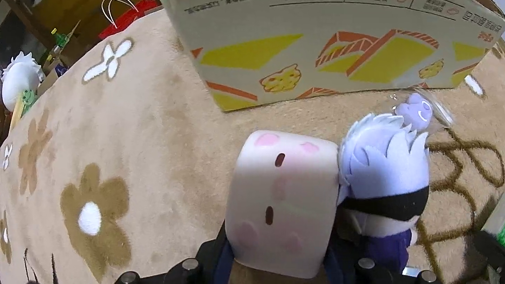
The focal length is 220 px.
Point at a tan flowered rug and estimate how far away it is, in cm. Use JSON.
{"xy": [118, 168], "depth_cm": 15.9}
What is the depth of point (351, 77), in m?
0.141
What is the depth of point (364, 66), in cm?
12.9
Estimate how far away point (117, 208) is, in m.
0.148
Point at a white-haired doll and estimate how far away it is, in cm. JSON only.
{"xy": [383, 158], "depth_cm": 9.5}
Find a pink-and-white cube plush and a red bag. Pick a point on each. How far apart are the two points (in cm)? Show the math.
Pink-and-white cube plush: pixel (281, 206), depth: about 9.0 cm
Red bag: pixel (125, 19), depth: about 46.1 cm
Difference across the image: about 72.8 cm
Depth difference = 46.1 - 9.0 = 37.1 cm
Total distance = sqrt(difference across the image^2 + depth difference^2) = sqrt(72.8^2 + 37.1^2) = 81.7 cm
